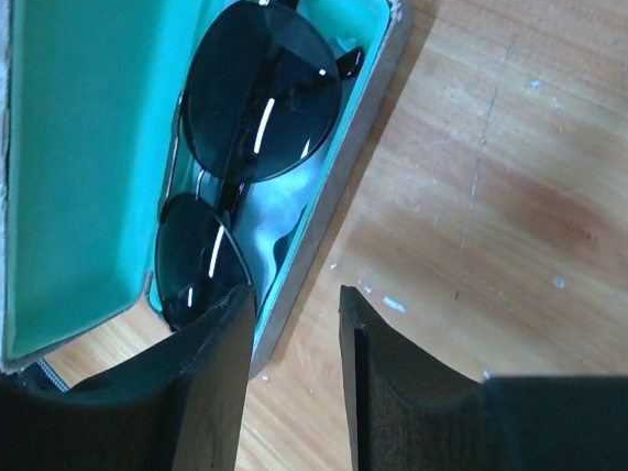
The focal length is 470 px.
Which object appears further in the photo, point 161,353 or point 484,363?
point 484,363

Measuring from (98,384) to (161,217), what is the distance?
128 millimetres

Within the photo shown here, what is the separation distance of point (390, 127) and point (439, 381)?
9.6cm

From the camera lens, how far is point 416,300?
163 mm

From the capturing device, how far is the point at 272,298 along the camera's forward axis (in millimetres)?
180

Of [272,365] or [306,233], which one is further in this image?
[272,365]

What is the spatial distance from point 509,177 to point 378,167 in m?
0.042

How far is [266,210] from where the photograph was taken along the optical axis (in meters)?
0.172

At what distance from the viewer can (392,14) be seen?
0.129 meters

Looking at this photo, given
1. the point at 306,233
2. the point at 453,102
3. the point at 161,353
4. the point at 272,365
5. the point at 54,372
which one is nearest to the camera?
the point at 161,353

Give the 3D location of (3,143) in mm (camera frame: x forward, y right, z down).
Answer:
(123, -81, -24)

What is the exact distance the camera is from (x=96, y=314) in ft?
0.649

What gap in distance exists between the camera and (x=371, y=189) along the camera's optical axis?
0.530 ft

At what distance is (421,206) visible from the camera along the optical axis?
15.3cm

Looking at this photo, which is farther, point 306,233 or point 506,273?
point 306,233

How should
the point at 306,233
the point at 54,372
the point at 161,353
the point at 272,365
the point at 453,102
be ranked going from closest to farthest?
1. the point at 161,353
2. the point at 453,102
3. the point at 306,233
4. the point at 272,365
5. the point at 54,372

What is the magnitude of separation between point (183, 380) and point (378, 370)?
0.032m

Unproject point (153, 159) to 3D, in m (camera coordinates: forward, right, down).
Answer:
(0.186, -0.063, -0.030)

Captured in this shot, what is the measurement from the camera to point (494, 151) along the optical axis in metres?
0.137

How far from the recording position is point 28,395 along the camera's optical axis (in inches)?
1.55

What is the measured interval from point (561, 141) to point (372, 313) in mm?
69

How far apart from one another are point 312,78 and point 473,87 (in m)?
0.048

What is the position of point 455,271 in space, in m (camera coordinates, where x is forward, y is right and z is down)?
(0.152, 0.046, 0.012)
